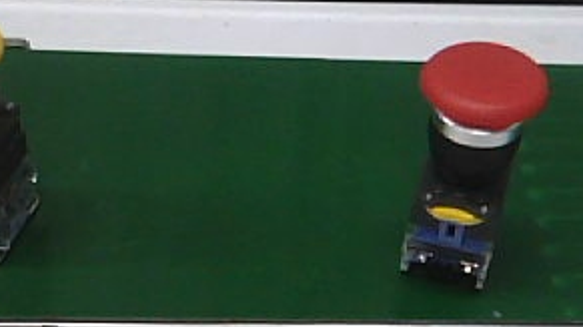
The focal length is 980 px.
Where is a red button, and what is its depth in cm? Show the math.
Location: (483, 83)
Edges: (421, 86), (547, 86)
Span in pixels = 547 - 421 = 126 px
Real span ≈ 3.8 cm
Depth = focal length * real span / span in pixels = 980 * 3.8 / 126 = 29.6 cm
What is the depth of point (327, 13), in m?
0.576
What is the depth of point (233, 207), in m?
0.358
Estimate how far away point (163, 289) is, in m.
0.328
